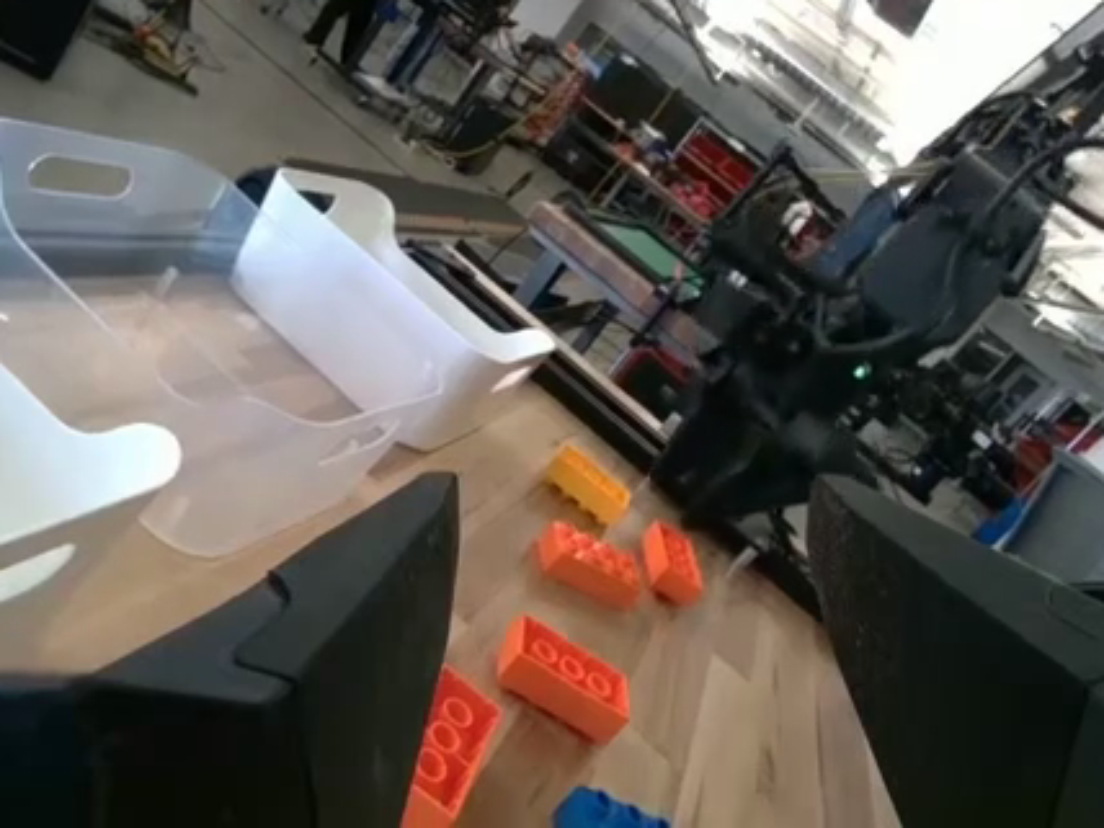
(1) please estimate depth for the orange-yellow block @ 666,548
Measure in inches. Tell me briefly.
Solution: 23.4 in, roughly.
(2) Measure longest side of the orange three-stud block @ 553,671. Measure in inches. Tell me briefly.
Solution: 2.7 in end to end.
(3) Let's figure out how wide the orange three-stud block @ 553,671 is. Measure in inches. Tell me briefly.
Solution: 1.3 in, roughly.
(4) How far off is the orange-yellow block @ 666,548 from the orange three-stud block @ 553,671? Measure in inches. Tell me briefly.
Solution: roughly 8.9 in
